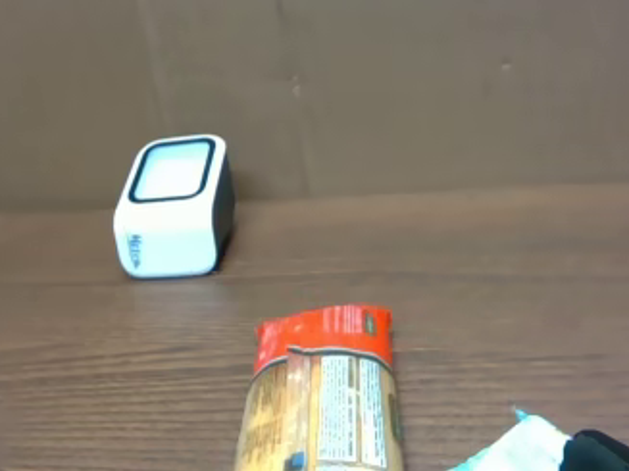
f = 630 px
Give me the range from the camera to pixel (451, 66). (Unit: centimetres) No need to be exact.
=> Roughly 57 centimetres from the viewpoint.
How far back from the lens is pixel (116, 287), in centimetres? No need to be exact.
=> I'd estimate 54 centimetres.
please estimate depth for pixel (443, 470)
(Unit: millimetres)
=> 319 millimetres, roughly.
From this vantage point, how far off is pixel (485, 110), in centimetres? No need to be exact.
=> Around 58 centimetres.
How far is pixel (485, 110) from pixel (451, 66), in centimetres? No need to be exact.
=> My estimate is 5 centimetres.
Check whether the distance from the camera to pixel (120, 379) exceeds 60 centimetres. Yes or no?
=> No.
